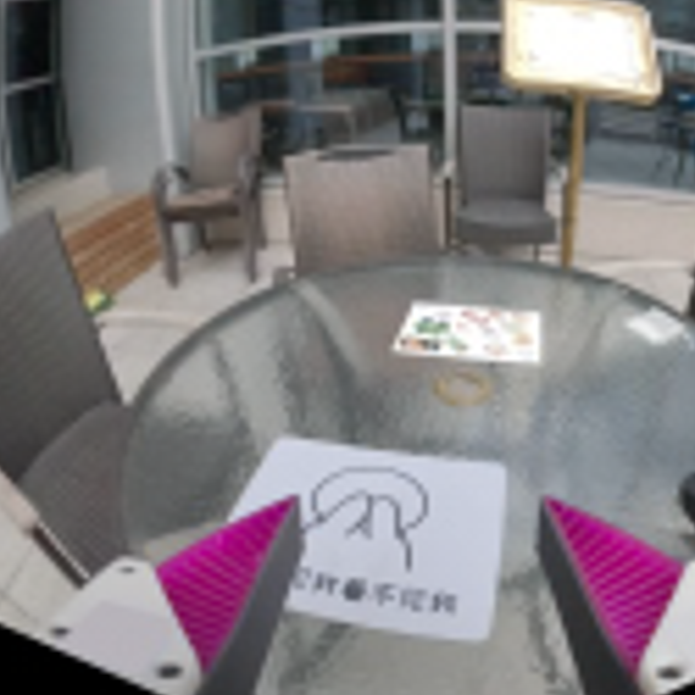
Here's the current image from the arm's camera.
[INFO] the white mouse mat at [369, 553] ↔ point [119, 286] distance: 3.11 metres
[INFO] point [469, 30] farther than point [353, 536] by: 1.94 metres
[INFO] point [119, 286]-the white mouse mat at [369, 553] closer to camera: The white mouse mat at [369, 553]
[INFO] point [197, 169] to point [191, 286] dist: 0.84 metres
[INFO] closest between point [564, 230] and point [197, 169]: Point [564, 230]
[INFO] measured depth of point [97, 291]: 2.82 metres
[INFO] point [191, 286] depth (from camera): 2.96 metres
